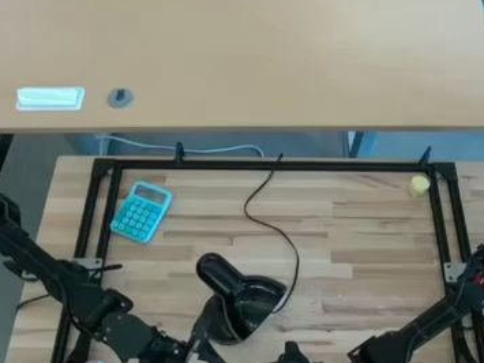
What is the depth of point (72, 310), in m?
0.704
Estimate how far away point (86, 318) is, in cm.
71.0
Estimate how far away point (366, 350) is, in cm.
72.5
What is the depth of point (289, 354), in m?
0.722
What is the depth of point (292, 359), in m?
0.709
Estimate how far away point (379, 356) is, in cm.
71.5
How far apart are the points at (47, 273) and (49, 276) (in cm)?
0.6
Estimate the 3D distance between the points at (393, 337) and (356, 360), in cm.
7.1
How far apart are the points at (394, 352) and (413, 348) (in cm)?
3.1
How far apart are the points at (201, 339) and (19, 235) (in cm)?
32.8
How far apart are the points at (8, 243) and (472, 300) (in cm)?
71.1
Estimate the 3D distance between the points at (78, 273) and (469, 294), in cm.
74.7
